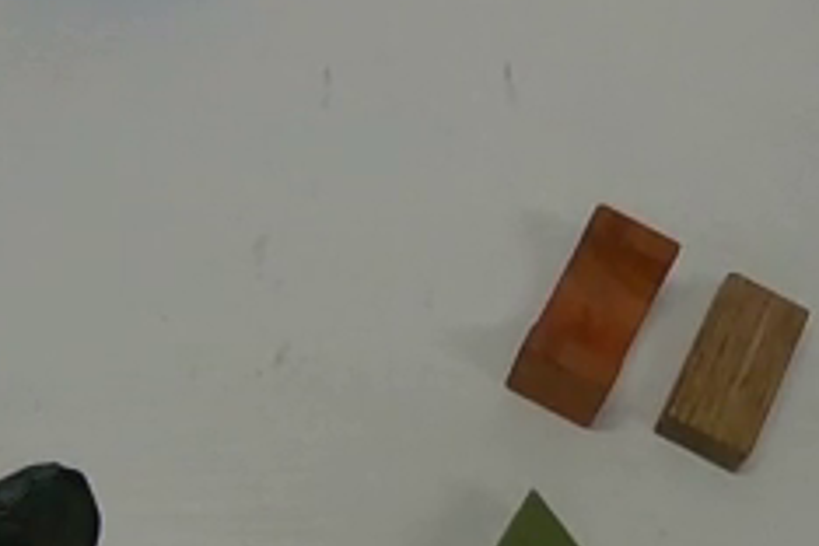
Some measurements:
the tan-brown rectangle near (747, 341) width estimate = 3 cm
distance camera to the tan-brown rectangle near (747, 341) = 44 cm
